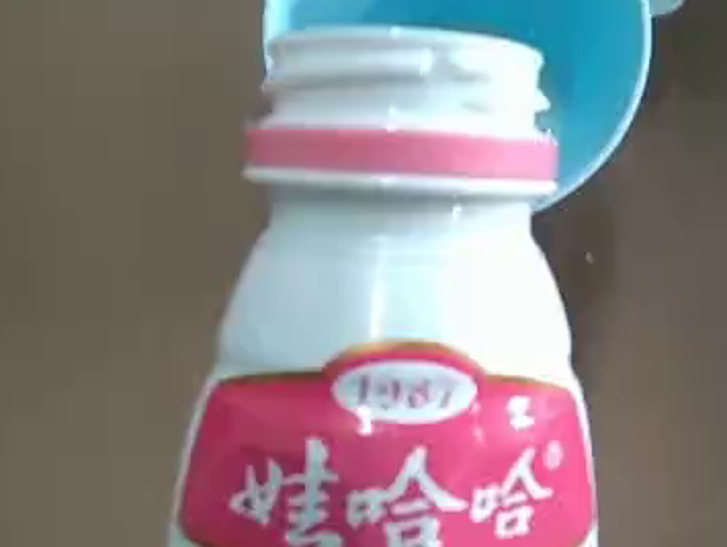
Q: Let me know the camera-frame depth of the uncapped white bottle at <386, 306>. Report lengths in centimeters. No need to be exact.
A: 9 centimeters
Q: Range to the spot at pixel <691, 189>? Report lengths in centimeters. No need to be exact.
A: 23 centimeters
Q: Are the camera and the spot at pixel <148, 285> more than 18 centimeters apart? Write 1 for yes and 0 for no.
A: 1
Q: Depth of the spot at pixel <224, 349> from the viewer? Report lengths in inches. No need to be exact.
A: 4 inches
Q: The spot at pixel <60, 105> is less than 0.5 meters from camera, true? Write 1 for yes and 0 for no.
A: 1
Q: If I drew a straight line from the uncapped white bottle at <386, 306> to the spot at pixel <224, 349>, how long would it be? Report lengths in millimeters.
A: 22 millimeters
